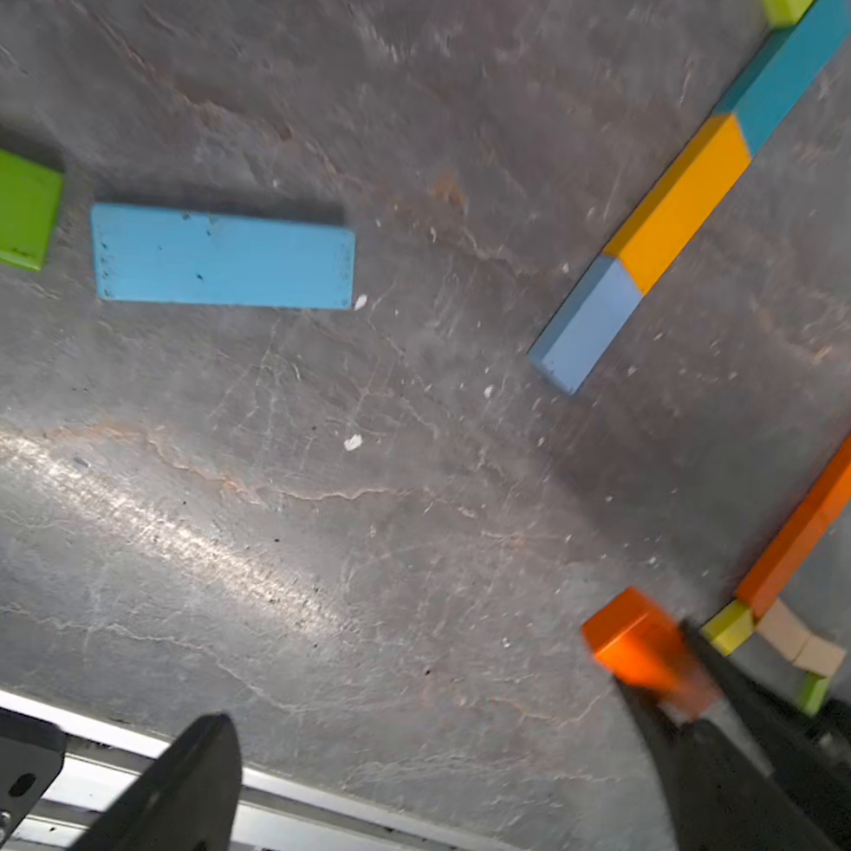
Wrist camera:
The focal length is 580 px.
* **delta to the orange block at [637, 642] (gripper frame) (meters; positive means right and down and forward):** 0.07, 0.09, 0.10
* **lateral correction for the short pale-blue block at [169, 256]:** left
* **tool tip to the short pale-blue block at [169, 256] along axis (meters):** 0.14
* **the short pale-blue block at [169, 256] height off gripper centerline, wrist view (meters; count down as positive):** -0.05
